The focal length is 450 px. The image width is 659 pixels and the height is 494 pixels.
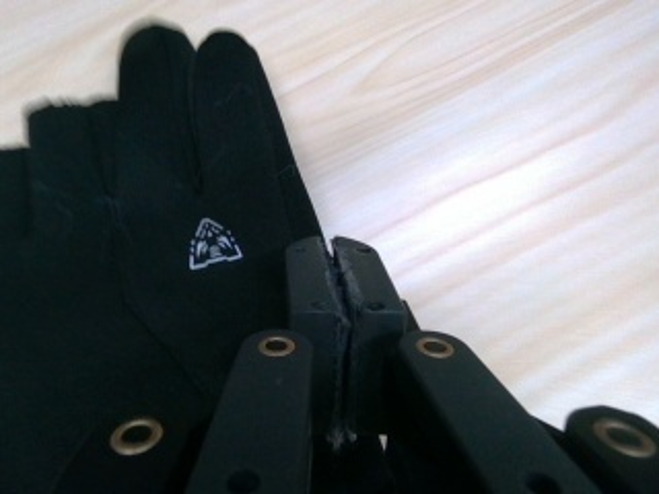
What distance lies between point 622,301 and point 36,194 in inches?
7.04

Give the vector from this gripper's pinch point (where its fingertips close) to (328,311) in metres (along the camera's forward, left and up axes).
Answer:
(-0.033, -0.001, -0.004)

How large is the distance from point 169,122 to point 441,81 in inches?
3.86

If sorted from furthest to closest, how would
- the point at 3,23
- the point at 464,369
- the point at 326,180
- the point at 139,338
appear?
1. the point at 3,23
2. the point at 326,180
3. the point at 139,338
4. the point at 464,369

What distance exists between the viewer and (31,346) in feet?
0.346

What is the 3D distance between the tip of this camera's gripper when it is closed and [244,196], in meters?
0.037

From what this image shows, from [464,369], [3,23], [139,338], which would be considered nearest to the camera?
[464,369]

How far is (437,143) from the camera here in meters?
0.155

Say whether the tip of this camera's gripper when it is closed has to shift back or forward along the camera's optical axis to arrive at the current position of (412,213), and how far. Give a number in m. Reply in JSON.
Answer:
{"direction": "forward", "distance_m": 0.030}

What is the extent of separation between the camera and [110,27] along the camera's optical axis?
0.173 metres

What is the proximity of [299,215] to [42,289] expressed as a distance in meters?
0.073

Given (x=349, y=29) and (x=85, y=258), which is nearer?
(x=85, y=258)

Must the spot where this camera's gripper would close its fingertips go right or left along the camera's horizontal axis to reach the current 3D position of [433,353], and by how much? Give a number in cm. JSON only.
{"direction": "right", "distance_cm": 1.8}

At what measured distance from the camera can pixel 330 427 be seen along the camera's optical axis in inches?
3.35

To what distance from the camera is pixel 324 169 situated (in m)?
0.149

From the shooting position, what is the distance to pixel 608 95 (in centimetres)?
16.5

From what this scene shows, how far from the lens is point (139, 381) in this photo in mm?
102

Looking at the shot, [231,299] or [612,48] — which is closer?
[231,299]

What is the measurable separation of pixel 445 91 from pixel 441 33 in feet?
0.094

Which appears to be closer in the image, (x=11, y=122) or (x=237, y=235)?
(x=237, y=235)

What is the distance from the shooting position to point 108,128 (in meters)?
0.151

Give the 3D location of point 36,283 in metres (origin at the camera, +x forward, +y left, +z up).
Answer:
(0.115, 0.080, -0.010)

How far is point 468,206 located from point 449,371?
0.283ft

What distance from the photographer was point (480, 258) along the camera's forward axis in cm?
13.9

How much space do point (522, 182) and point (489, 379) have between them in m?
0.099

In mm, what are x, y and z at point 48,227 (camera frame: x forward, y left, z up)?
(126, 84, 6)

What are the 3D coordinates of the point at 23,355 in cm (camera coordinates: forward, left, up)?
(10.4, 7.6, -2.7)
